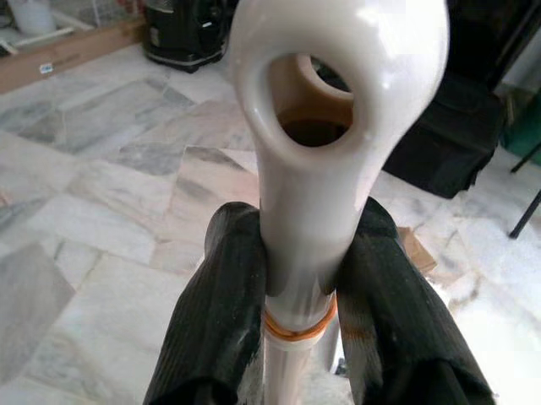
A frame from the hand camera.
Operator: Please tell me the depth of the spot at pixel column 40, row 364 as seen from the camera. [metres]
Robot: 0.709 m
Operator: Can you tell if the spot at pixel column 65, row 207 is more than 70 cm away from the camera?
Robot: yes
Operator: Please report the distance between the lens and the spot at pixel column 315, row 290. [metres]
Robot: 0.086 m
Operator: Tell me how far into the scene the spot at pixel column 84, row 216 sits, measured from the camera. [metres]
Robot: 0.946 m
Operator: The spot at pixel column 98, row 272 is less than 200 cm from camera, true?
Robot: yes
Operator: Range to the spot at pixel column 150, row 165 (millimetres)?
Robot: 1107 mm
